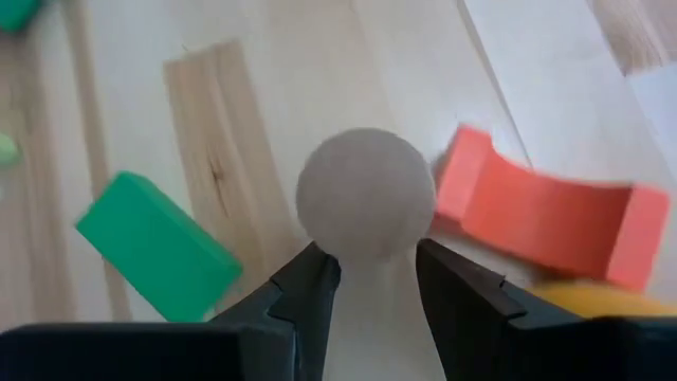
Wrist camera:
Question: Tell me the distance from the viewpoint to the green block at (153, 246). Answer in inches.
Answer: Around 5.0 in.

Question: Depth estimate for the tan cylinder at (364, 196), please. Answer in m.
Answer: Roughly 0.074 m from the viewpoint.

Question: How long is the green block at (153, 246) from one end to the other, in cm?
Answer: It's 6.3 cm long.

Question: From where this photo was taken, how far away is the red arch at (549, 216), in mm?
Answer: 110 mm or so.

